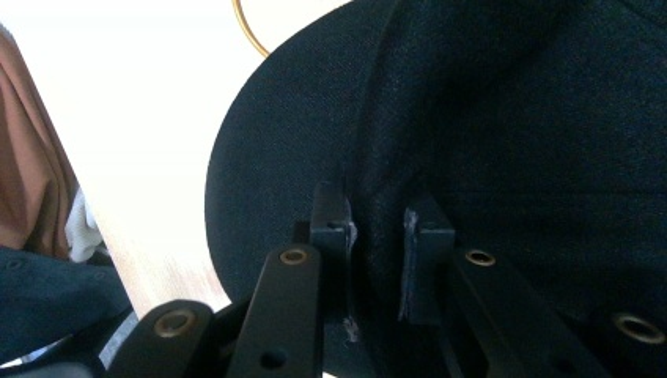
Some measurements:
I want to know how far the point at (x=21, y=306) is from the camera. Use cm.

37.3

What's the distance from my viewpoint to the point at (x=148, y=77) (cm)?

30.3

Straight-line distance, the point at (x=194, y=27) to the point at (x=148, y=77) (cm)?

6.1

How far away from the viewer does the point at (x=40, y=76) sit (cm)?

30.4

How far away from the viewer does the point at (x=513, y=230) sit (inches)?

5.2

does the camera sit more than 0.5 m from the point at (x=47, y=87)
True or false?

False

